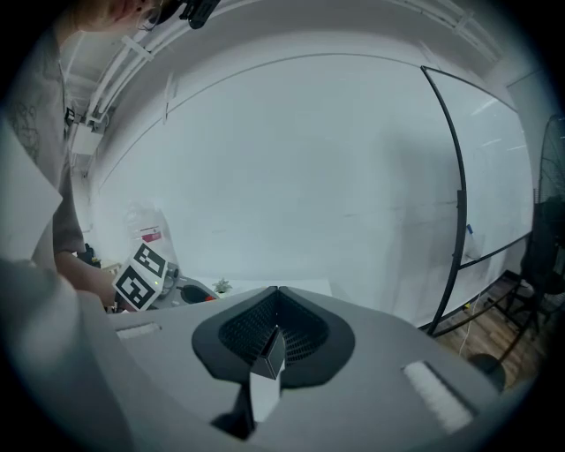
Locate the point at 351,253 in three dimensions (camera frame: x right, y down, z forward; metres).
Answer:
(0.360, 0.153, 0.641)

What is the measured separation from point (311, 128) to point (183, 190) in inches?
34.88

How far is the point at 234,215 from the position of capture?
72.8 cm

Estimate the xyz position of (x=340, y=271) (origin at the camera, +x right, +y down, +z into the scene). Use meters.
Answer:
(0.311, 0.254, 0.665)

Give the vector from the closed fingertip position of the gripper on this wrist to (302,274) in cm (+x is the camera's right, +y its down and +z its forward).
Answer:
(11.6, 22.6, 59.8)

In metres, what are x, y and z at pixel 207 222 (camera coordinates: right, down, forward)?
(-0.466, -0.015, 0.771)

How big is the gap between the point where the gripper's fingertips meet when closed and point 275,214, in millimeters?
587

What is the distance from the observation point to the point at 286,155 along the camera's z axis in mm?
629

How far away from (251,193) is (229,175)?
172 millimetres

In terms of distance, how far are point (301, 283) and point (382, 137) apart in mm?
879

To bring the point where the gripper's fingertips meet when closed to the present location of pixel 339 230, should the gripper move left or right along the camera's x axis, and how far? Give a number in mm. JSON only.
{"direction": "right", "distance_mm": 291}

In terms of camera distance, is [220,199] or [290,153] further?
[220,199]

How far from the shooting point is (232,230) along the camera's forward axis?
2.442 ft

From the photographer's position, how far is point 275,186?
2.172ft

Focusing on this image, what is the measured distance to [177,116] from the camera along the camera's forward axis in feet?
2.33

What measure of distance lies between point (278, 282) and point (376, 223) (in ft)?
2.00

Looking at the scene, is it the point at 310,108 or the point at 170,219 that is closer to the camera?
the point at 310,108

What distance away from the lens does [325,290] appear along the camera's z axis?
55.5 cm

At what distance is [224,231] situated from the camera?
0.76 meters

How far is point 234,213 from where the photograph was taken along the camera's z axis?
28.57 inches

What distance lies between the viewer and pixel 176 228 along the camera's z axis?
838mm

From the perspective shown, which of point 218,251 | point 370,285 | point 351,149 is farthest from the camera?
point 218,251

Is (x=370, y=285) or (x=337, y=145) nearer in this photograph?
(x=337, y=145)

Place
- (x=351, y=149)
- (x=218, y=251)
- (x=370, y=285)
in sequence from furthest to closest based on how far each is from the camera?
(x=218, y=251) → (x=370, y=285) → (x=351, y=149)

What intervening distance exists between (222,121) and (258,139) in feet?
0.96

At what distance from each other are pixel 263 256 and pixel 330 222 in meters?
0.40

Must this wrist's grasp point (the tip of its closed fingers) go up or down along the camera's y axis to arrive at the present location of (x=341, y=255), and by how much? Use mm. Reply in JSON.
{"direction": "down", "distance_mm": 110}
